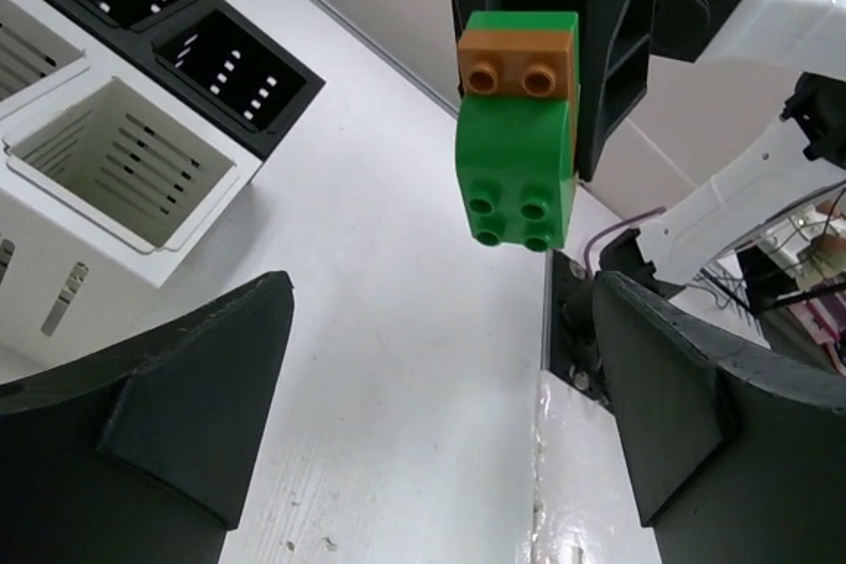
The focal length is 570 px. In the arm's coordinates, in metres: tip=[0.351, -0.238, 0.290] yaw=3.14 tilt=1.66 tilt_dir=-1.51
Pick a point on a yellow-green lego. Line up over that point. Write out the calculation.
Yellow-green lego: at (513, 139)
Where the gripper would land: (128, 543)
Error right in the picture ≈ 0.006 m
Error up in the picture ≈ 0.038 m
Picture right, in the arm's axes = (cos(yaw), sin(yaw)) = (cos(3.14), sin(3.14)) = (-1.000, 0.002)
Picture up, in the arm's axes = (-sin(yaw), cos(yaw)) = (-0.002, -1.000)
Move = error right × picture right + error up × picture up = 0.006 × (-1.000, 0.002) + 0.038 × (-0.002, -1.000) = (-0.006, -0.038) m
New position = tip + move = (0.351, -0.238) + (-0.006, -0.038) = (0.345, -0.276) m
Distance to move = √((-0.006)² + (-0.038)²) = 0.038 m
Lined up already (within 0.02 m)? 0.038 ≥ 0.02, so no
